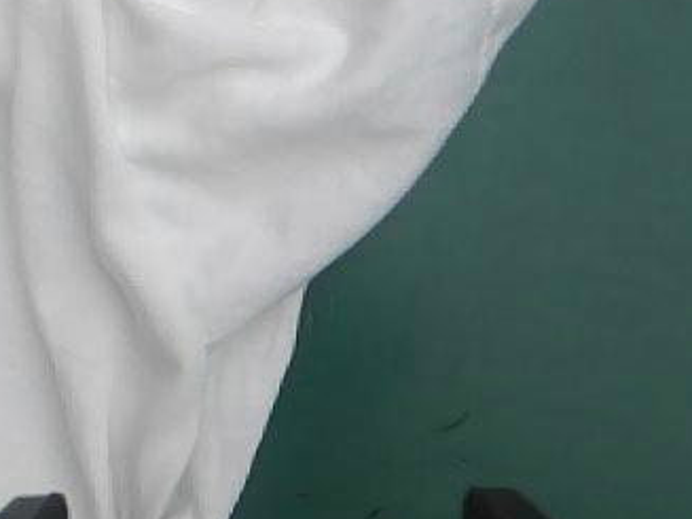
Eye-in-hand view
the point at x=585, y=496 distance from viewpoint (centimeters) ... 28
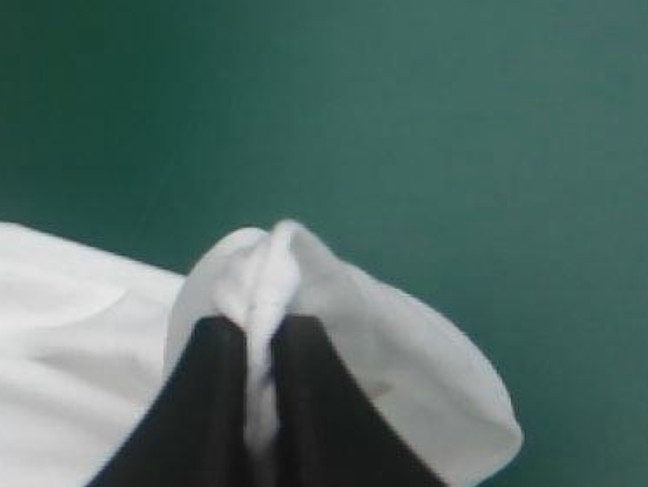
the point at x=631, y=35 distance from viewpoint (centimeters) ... 27
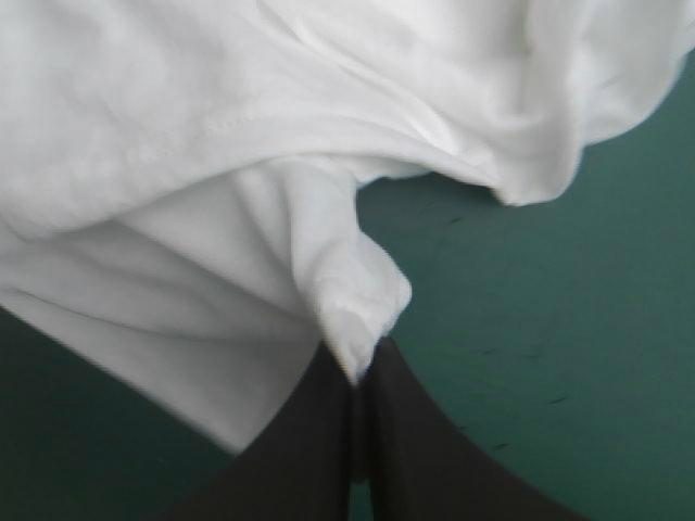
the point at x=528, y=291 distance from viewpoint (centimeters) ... 23
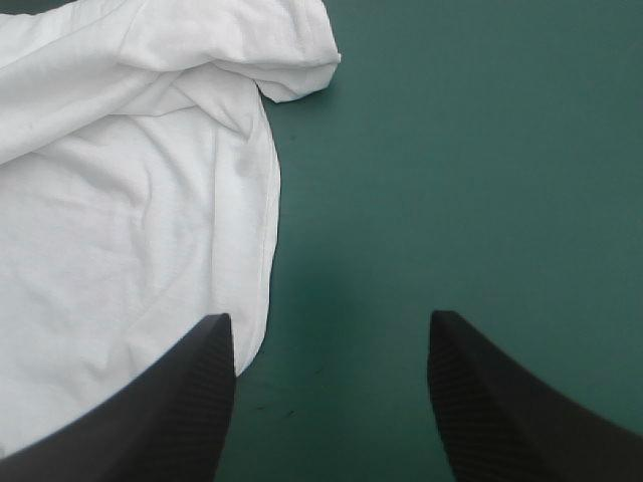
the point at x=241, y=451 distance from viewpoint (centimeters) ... 32
